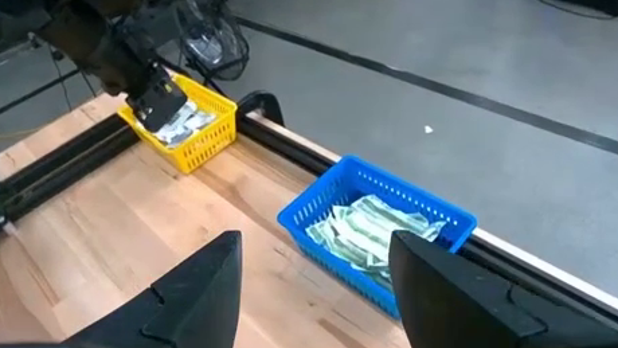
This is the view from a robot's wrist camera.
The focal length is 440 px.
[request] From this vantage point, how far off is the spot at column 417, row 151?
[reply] 178.0 centimetres
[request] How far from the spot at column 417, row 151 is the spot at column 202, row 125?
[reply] 133.9 centimetres
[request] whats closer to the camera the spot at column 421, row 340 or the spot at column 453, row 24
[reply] the spot at column 421, row 340
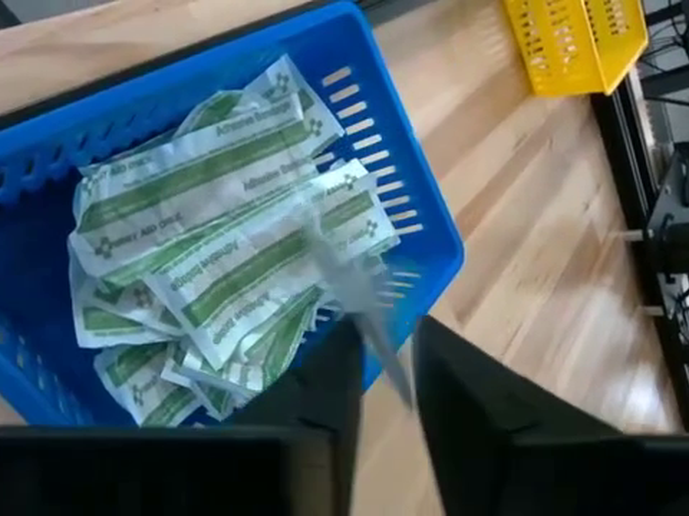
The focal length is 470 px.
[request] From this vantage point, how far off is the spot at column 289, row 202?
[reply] 16.0 centimetres
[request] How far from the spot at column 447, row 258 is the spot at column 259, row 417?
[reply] 14.9 centimetres
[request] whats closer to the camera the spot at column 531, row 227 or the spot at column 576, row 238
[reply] the spot at column 531, row 227
